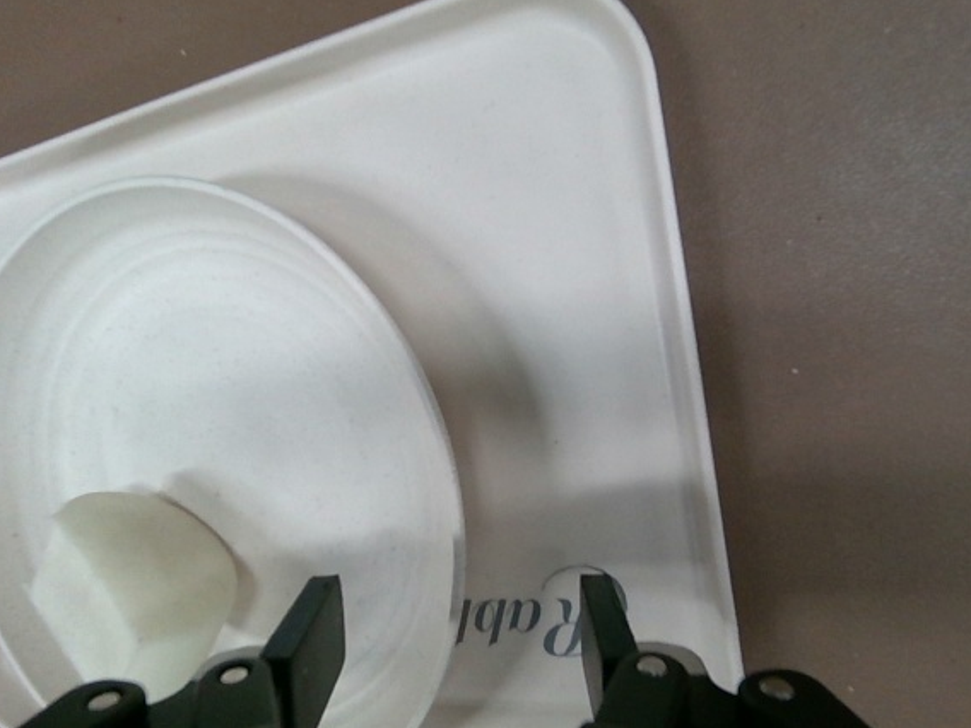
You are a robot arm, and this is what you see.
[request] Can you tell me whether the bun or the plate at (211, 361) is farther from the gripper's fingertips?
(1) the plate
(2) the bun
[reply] (1) the plate
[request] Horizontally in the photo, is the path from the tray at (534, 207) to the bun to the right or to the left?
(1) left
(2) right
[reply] (1) left
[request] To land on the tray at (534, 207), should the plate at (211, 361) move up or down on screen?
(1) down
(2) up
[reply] (2) up
